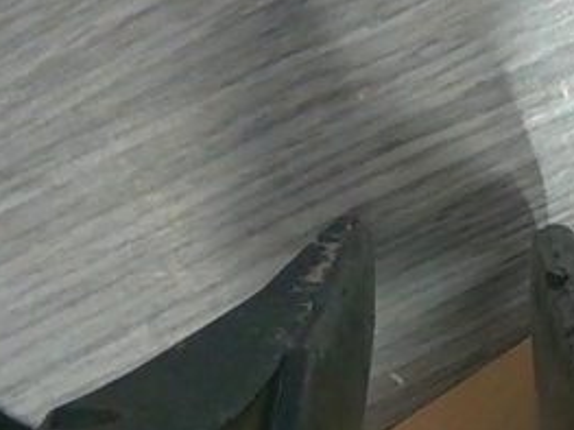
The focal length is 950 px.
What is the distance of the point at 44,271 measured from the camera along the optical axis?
0.152 metres

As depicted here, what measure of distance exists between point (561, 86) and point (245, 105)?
0.047m

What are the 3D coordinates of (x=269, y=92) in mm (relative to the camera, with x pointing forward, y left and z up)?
(137, 2, 18)

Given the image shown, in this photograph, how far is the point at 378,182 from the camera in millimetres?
144

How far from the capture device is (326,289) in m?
0.111

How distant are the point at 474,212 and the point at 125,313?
2.23 inches

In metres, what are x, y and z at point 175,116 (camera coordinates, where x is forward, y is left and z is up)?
(0.140, 0.015, 0.014)

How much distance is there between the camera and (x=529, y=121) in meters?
0.139

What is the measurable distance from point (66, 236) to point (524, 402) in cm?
7.4

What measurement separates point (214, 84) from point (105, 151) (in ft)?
0.062

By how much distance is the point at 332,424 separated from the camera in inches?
4.07

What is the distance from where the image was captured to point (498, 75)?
5.33 inches

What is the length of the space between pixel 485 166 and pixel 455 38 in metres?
0.022

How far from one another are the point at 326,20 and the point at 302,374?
61mm

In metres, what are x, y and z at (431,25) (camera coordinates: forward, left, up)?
(0.132, -0.021, 0.027)

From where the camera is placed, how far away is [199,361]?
3.59 inches

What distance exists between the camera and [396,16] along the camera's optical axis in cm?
13.1

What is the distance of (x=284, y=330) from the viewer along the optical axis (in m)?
0.099
